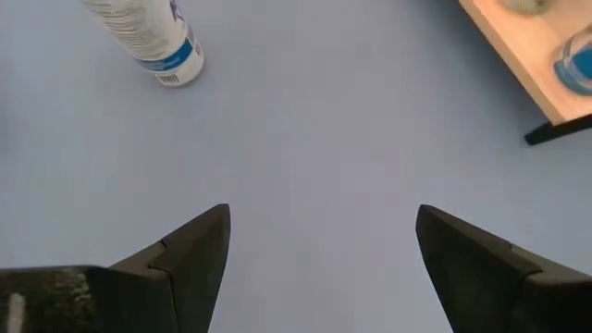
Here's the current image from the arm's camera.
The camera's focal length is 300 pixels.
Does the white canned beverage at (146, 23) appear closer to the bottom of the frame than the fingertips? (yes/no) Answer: no
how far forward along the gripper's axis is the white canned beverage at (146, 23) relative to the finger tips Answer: around 13.1 cm
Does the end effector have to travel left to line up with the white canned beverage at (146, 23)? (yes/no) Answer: yes
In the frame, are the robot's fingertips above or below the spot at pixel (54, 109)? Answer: below
